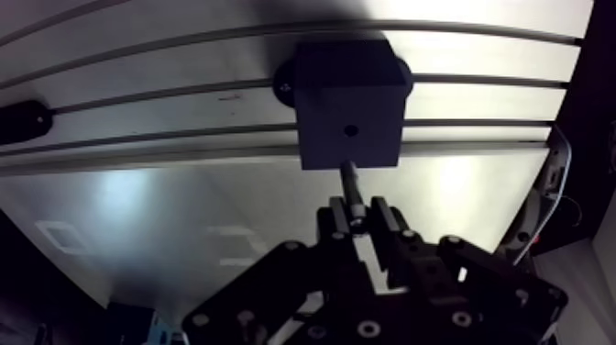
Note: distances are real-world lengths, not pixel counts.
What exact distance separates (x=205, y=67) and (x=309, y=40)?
9.1 cm

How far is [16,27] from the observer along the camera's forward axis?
0.239 m

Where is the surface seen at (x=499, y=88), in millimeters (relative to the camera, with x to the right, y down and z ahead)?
(191, -82, 281)

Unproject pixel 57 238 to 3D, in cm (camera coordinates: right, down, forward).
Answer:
(-40.6, 10.6, 49.5)

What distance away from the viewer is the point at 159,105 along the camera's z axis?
315mm

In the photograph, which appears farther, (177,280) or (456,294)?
(177,280)

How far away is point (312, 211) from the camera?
0.409m

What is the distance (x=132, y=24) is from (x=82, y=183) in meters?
0.235

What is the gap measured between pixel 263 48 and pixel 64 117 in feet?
0.784

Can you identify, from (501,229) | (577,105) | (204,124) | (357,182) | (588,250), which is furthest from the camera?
(588,250)

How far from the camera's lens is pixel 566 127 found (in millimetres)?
1374

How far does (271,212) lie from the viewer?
414 mm

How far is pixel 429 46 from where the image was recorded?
260mm

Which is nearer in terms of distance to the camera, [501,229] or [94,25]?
[94,25]

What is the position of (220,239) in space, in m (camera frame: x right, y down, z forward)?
(-0.100, 0.086, 0.461)

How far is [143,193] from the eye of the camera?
39.7 centimetres

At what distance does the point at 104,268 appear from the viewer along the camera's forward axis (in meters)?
0.557

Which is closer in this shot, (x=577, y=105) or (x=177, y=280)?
(x=177, y=280)

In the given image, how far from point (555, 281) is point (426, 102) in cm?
279.2

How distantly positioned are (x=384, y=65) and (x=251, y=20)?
10.8cm

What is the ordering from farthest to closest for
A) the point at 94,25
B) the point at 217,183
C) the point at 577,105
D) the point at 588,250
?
1. the point at 588,250
2. the point at 577,105
3. the point at 217,183
4. the point at 94,25

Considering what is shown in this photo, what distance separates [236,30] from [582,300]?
295.9cm

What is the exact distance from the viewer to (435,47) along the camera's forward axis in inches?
10.22
